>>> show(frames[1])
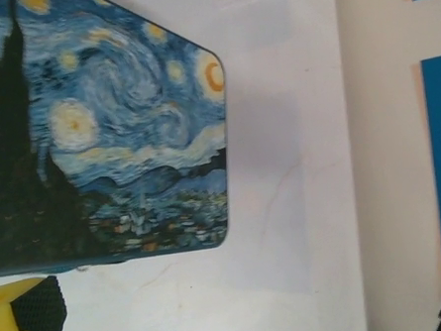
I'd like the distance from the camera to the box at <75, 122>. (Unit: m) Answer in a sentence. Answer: Relative to the camera, the box at <75, 122> sits at a depth of 0.176m.
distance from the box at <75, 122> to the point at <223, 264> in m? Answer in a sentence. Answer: distance from the box at <75, 122> to the point at <223, 264> is roughly 0.231m
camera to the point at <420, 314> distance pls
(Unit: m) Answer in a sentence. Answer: The point at <420, 314> lies at roughly 0.653m from the camera.
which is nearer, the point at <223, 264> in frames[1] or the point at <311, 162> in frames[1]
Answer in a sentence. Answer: Weighing the point at <223, 264> in frames[1] against the point at <311, 162> in frames[1] for camera distance, the nearer is the point at <223, 264> in frames[1].
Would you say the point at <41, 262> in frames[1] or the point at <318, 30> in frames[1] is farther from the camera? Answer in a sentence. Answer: Of the two, the point at <41, 262> in frames[1] and the point at <318, 30> in frames[1], the farther is the point at <318, 30> in frames[1].
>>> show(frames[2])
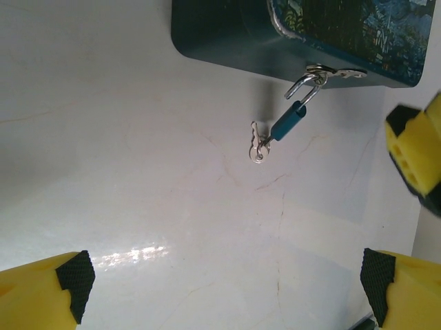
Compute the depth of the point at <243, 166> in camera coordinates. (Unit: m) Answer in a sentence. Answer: Looking through the camera, the point at <243, 166> is about 0.203m away.
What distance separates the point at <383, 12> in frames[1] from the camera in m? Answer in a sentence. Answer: Measured from the camera, the point at <383, 12> in frames[1] is 0.702m away.
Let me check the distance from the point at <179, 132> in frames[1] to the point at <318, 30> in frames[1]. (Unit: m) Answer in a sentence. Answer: The distance separating the point at <179, 132> in frames[1] and the point at <318, 30> in frames[1] is roughly 0.481m.
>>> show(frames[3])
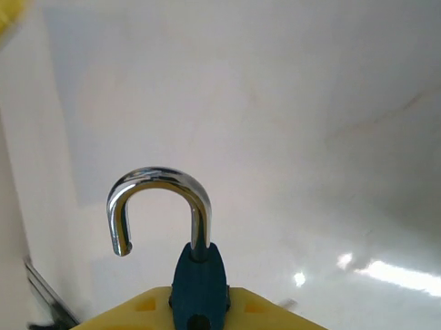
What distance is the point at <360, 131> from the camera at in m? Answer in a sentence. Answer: The point at <360, 131> lies at roughly 0.109m from the camera.
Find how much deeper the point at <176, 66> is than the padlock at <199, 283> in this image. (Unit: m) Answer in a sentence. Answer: Depth-wise, the point at <176, 66> exceeds the padlock at <199, 283> by 0.098m.
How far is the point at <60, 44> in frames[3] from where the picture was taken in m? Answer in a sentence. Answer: The estimated depth of the point at <60, 44> in frames[3] from the camera is 0.293m.
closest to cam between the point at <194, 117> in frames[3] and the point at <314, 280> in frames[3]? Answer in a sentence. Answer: Comparing how far the point at <194, 117> in frames[3] and the point at <314, 280> in frames[3] are from the camera, the nearer is the point at <314, 280> in frames[3].
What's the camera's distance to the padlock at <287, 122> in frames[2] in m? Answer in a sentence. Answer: The z-distance from the camera to the padlock at <287, 122> in frames[2] is 0.189m.
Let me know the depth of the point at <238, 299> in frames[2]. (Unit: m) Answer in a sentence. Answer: The distance between the lens and the point at <238, 299> in frames[2] is 0.225m.
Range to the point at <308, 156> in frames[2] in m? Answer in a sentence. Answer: The distance between the camera and the point at <308, 156> in frames[2] comes out to 0.255m.
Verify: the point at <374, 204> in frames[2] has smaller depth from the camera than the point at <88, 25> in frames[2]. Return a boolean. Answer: false
